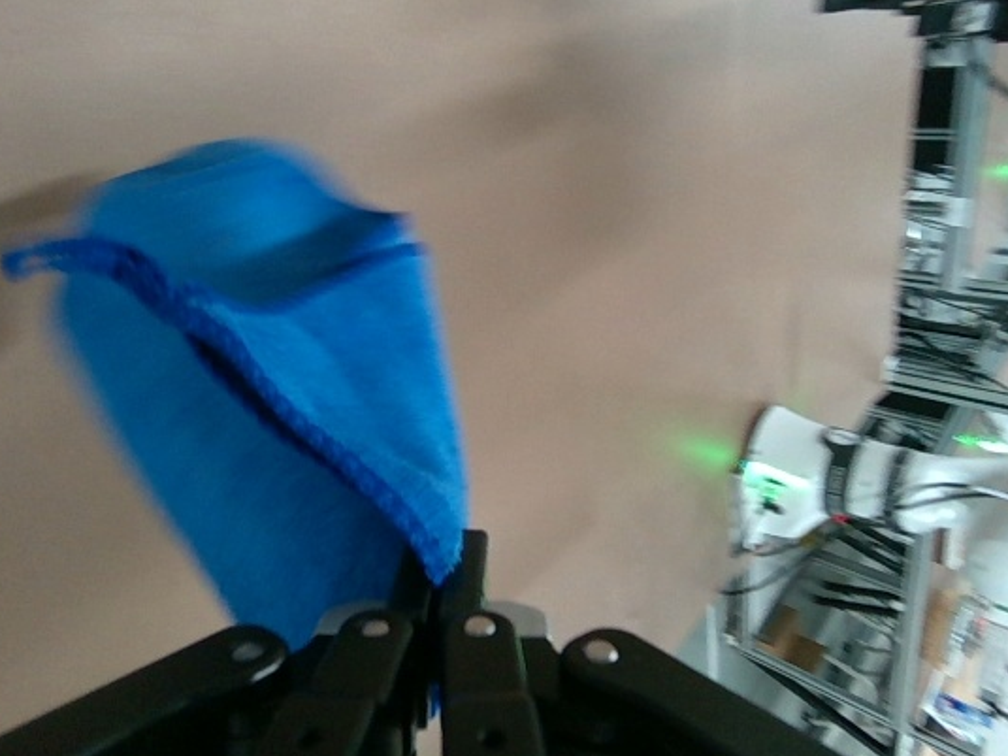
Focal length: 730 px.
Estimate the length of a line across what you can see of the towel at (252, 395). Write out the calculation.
Actual size ≈ 9.4 cm
Endpoints: (135, 470), (429, 282)
Size in pixels = √((429 − 135)² + (470 − 282)²) = 349 px
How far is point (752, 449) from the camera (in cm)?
107.8
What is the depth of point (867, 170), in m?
1.283
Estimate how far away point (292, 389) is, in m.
0.158
